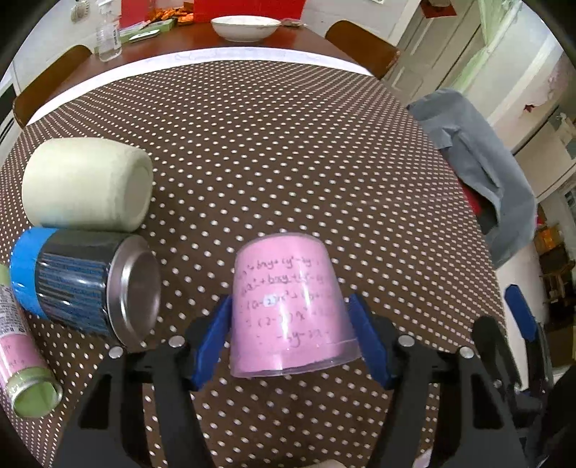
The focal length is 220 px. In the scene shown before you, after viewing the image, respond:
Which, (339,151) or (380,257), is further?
(339,151)

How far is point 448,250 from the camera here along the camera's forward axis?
0.21m

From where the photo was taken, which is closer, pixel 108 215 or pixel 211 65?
pixel 108 215

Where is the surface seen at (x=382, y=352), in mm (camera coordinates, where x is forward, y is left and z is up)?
(75, -37, -45)

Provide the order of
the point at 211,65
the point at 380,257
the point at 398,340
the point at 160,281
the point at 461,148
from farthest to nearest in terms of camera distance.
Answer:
the point at 461,148 > the point at 211,65 > the point at 380,257 > the point at 160,281 > the point at 398,340

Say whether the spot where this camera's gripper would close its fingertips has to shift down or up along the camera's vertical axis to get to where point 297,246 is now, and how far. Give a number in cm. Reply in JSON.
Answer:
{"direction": "up", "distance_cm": 3.2}

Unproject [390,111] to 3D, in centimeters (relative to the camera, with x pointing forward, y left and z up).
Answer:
(31.6, -18.0, 23.1)

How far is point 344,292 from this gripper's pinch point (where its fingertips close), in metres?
0.06

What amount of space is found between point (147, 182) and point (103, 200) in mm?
54

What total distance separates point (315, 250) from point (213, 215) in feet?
0.31

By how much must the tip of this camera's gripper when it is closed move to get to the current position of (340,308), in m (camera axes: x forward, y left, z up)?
(-0.025, -0.026, 0.001)

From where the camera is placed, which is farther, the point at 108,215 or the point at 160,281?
the point at 160,281

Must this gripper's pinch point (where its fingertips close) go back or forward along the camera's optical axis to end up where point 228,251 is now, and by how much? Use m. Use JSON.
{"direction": "forward", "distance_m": 0.030}

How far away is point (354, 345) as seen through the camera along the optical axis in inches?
3.95

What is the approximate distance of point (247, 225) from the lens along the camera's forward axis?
17.2 cm

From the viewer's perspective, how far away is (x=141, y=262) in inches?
4.08

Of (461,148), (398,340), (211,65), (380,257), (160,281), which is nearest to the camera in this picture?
(398,340)

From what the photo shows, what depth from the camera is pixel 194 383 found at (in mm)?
61

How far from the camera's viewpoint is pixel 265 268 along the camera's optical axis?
101 millimetres

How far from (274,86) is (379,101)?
0.648 ft

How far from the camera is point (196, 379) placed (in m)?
0.06

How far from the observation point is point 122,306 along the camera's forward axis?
82mm

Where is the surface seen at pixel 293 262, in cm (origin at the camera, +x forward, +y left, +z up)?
(10.4, -0.2, -1.0)

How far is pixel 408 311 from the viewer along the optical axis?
171 mm

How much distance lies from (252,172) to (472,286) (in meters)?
0.29

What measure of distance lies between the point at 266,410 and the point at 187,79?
404 mm

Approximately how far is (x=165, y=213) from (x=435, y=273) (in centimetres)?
26.4
